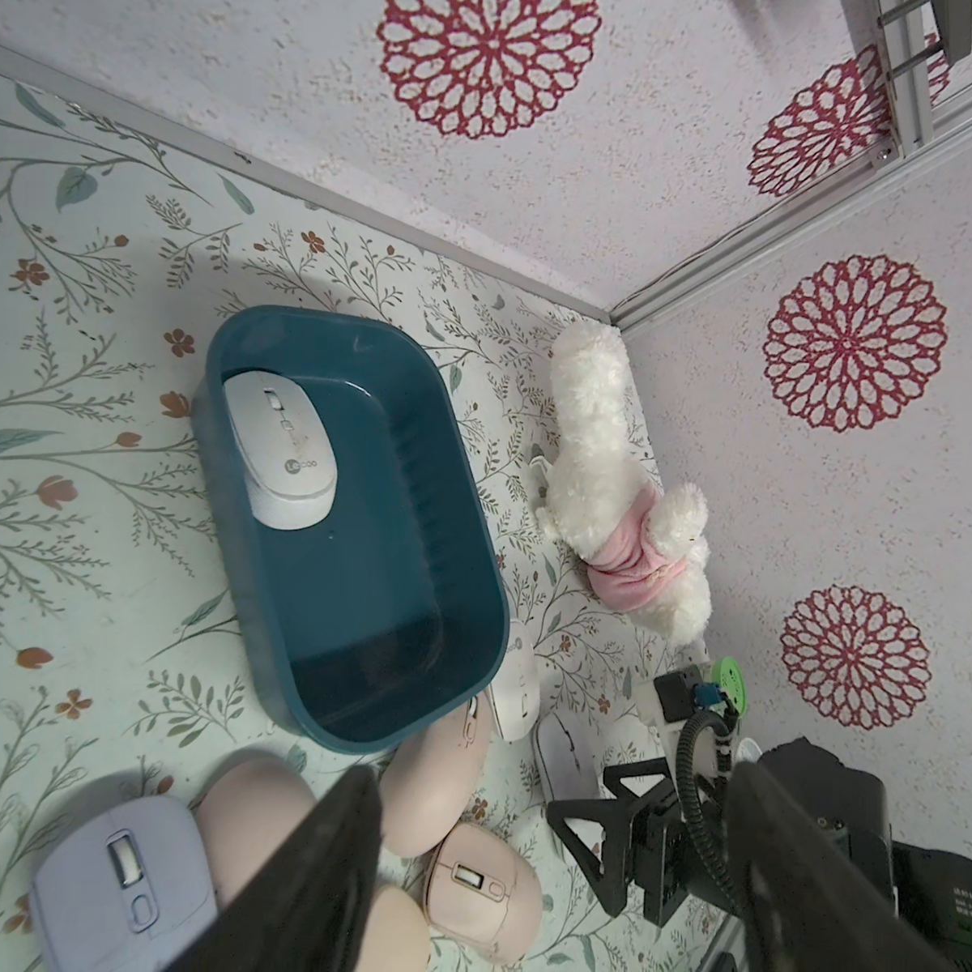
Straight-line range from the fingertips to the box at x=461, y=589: 31.2 centimeters.
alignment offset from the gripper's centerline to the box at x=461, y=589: Left 7.4 centimeters / down 15.7 centimeters.
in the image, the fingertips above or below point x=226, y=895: Above.
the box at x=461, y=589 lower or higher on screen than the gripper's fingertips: Higher.
